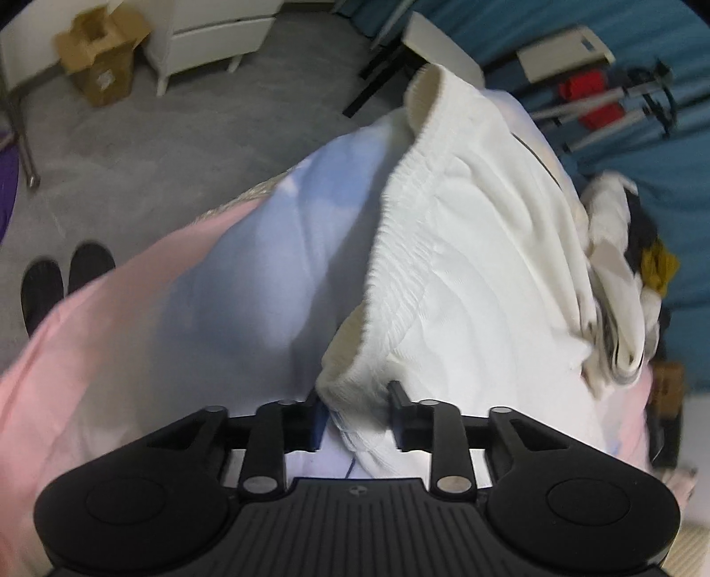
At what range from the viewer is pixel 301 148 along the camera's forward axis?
1062 millimetres

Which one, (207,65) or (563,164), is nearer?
(207,65)

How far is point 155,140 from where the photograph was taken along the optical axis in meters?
0.782

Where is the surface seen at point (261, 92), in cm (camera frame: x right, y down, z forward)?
(-36.7, -80.3, 100.8)

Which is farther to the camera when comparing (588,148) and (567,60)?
(588,148)

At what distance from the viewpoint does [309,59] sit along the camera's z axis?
1.165m

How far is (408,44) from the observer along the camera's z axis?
847 millimetres

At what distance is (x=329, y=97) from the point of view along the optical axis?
1.174m

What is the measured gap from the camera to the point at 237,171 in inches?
36.17

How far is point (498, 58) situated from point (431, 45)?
378 mm

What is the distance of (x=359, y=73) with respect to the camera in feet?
4.277

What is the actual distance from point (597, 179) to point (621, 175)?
0.938 ft

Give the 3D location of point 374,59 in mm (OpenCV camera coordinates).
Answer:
(69, -1151, 1220)

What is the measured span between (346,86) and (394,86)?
330mm

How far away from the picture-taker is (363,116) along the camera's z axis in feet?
4.108

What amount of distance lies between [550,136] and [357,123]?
0.868 meters

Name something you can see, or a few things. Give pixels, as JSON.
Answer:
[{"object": "cardboard box", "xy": [100, 58]}]

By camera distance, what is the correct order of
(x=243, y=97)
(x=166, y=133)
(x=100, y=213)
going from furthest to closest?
(x=243, y=97) > (x=166, y=133) > (x=100, y=213)
